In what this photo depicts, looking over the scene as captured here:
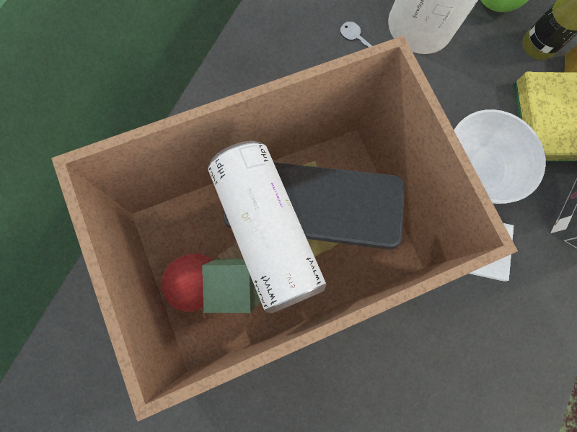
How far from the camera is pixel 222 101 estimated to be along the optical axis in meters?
0.338

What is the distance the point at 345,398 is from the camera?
0.454 metres

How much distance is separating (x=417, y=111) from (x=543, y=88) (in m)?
0.258

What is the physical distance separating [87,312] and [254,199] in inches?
10.18

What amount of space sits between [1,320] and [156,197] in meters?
0.352

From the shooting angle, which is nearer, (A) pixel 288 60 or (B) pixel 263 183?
(B) pixel 263 183

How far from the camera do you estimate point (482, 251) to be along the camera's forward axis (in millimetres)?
357

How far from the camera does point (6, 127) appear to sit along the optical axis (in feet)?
1.474

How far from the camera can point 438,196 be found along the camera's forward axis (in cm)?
39.2

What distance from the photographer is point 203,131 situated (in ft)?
1.183

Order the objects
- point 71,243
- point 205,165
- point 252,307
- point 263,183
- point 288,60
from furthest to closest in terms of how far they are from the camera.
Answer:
point 71,243 → point 288,60 → point 205,165 → point 252,307 → point 263,183

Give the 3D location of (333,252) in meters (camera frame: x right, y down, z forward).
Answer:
(0.051, 0.042, 0.485)

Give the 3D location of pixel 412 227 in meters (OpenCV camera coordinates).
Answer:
(0.138, 0.012, 0.472)

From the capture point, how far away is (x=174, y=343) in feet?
1.431

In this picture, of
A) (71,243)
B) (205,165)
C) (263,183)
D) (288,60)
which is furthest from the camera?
(71,243)

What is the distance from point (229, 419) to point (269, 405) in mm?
43

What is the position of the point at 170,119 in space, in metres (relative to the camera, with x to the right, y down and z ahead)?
(-0.092, -0.075, 0.332)

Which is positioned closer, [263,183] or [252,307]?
[263,183]

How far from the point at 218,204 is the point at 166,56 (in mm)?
346

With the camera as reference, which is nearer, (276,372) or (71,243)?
(276,372)

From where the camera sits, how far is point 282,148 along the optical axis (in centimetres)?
47.9

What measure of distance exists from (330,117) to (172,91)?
437 mm

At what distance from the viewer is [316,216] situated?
1.172 feet
